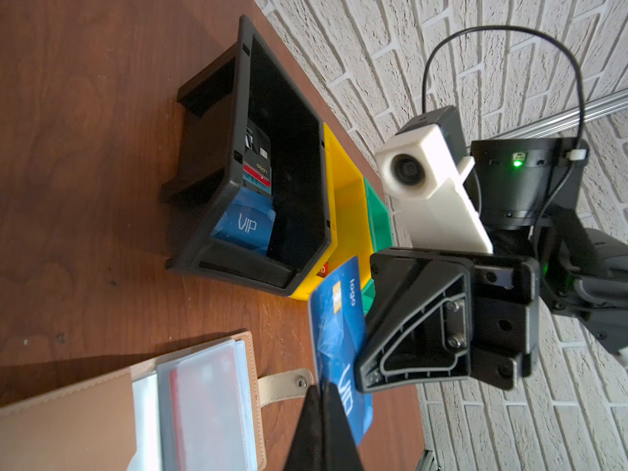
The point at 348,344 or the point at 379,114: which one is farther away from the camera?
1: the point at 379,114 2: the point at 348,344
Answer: 1
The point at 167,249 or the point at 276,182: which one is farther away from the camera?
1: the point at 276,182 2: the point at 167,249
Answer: 1
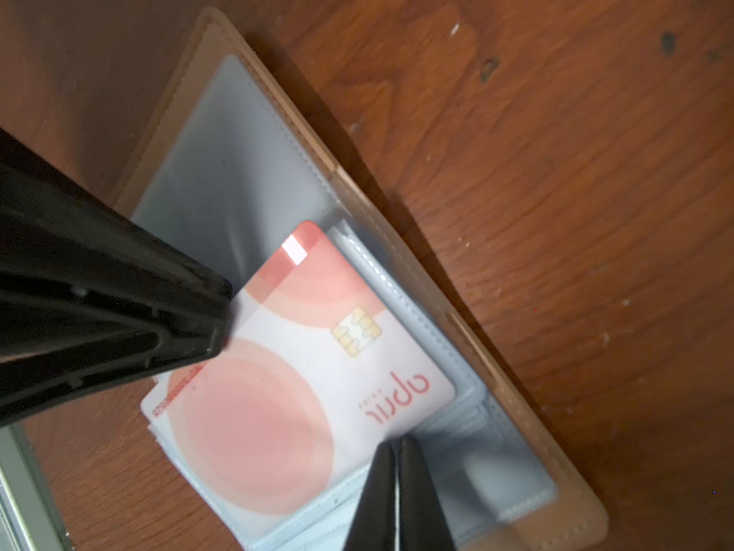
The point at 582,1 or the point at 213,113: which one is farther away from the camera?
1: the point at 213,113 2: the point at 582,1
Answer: 1
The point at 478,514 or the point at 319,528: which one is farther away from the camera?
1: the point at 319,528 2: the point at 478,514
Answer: 1
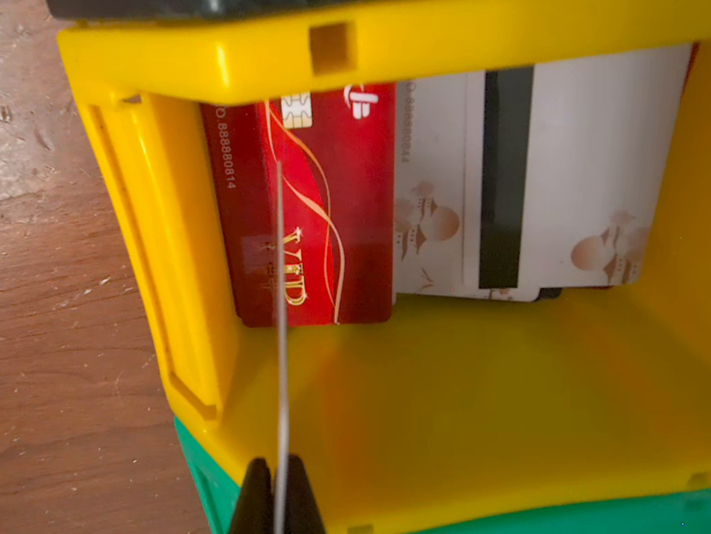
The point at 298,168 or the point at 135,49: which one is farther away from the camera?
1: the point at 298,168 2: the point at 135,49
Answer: 1
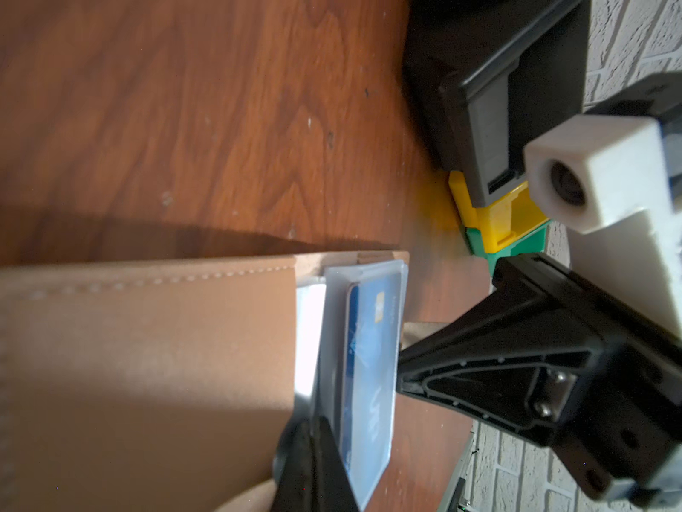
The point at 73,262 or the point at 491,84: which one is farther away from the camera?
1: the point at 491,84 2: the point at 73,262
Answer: 1
